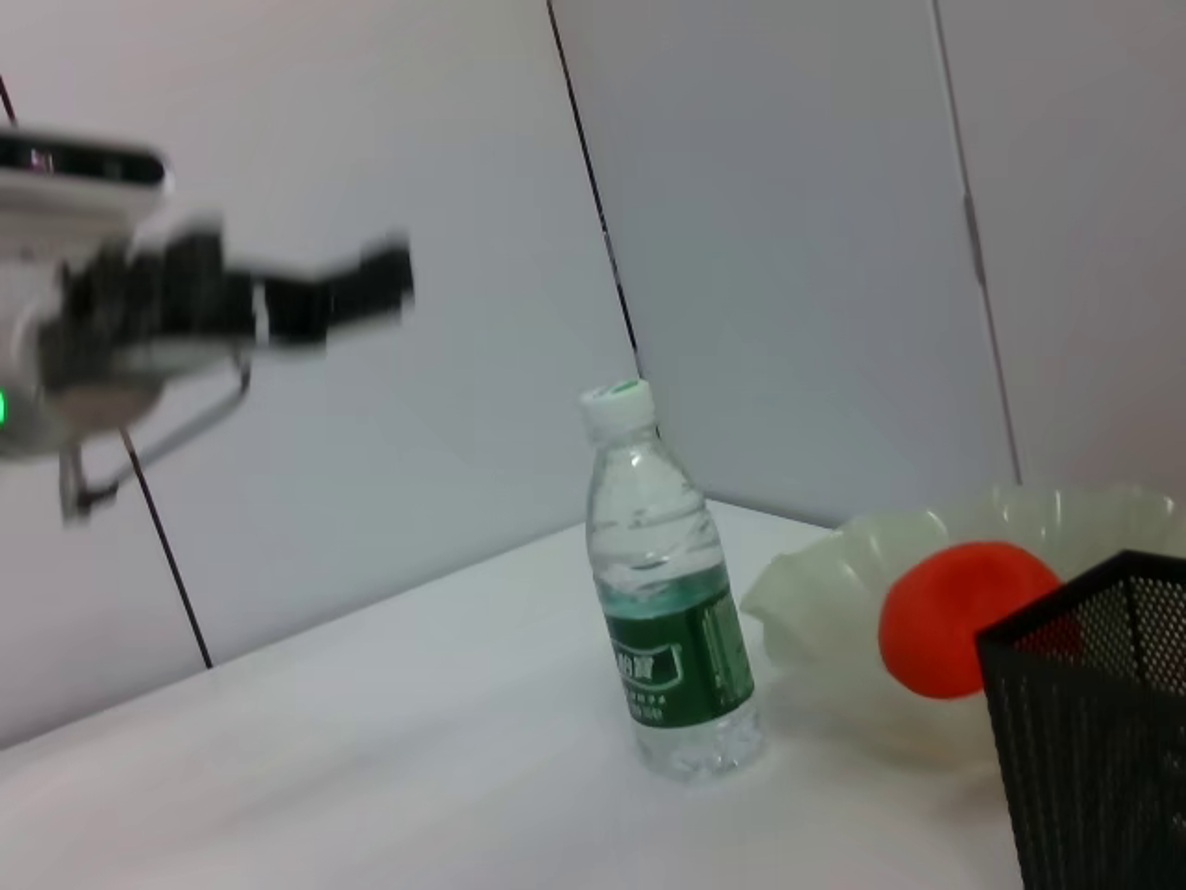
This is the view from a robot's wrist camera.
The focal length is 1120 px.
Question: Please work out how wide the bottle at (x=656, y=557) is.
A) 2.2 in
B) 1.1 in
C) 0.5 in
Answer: A) 2.2 in

